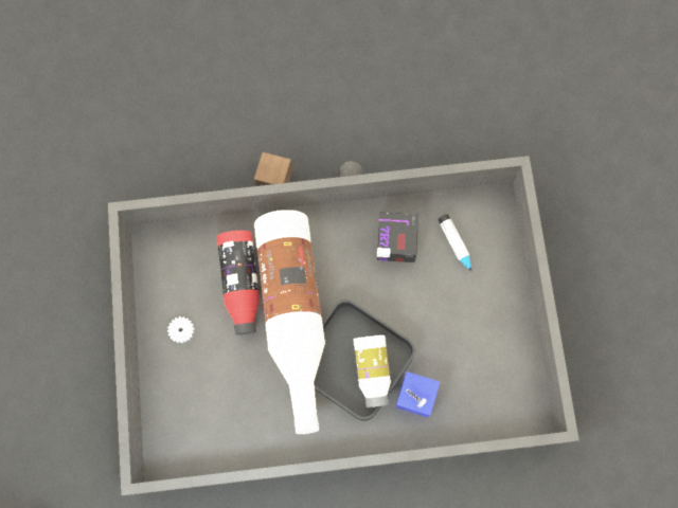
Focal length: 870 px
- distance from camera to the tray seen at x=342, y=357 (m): 1.24
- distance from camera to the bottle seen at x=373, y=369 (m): 1.16
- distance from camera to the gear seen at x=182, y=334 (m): 1.24
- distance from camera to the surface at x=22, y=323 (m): 1.27
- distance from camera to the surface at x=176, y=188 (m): 1.31
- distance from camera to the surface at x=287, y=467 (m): 1.13
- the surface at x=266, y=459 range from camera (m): 1.21
